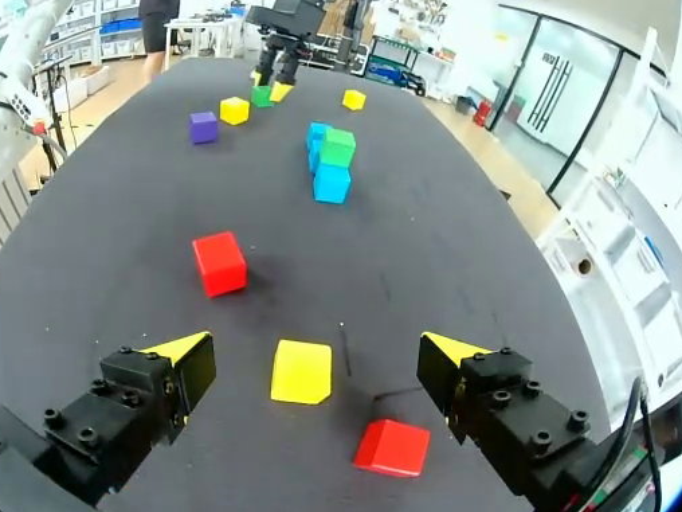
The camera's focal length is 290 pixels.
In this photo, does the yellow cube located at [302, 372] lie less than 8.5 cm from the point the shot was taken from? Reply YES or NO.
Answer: NO.
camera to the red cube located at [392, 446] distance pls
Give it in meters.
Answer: 0.125 m from the camera.
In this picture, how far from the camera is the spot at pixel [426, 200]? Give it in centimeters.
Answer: Close to 34.6 cm.
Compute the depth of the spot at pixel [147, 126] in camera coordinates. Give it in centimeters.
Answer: It's about 29.9 cm away.
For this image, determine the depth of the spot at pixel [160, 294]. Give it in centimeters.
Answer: I'd estimate 17.3 cm.
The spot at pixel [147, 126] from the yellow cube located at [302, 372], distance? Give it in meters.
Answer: I'd say 0.382 m.
